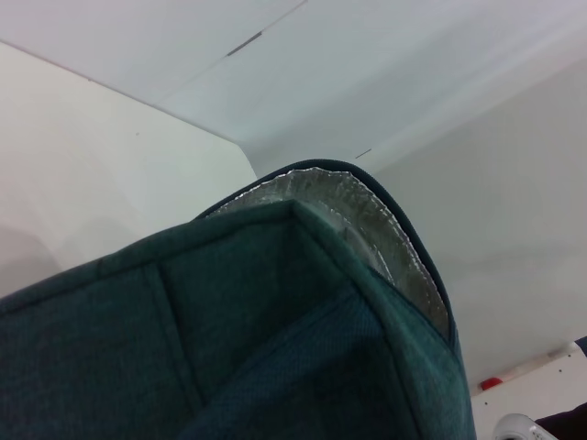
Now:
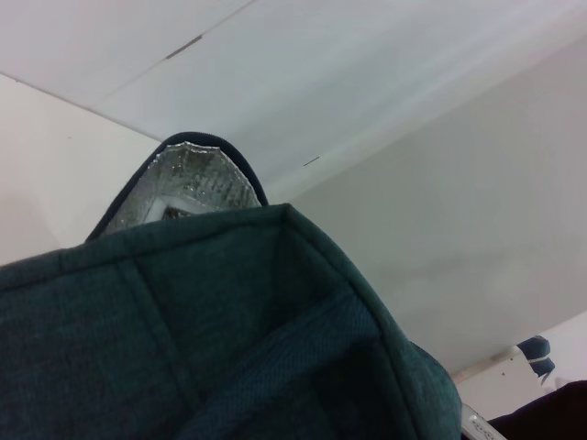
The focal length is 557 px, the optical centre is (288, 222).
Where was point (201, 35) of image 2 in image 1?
[261, 32]
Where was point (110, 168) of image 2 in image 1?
[173, 162]
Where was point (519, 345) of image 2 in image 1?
[577, 341]
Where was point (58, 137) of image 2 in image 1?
[127, 134]
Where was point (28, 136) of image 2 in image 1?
[101, 133]
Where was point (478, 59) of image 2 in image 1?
[537, 47]
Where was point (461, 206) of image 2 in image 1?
[518, 198]
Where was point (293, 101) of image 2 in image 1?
[346, 94]
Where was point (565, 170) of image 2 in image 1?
out of view
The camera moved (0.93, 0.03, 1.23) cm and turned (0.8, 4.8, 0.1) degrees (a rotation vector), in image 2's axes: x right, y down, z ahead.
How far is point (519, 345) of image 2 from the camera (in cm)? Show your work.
Same point in image 1: (577, 341)
Lens distortion: small
Without the rotation = (577, 341) rotated by (-0.8, -4.8, -0.1) degrees = (521, 344)
Parallax in x = 521 - 519 = 2 px, too small to triangulate
Depth ≈ 141.7 cm
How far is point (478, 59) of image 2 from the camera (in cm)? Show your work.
Same point in image 1: (537, 47)
Lens distortion: small
Without the rotation = (537, 47) rotated by (-0.8, -4.8, -0.1) degrees = (482, 61)
Parallax in x = 482 - 478 = 4 px, too small to triangulate
Depth ≈ 107.6 cm
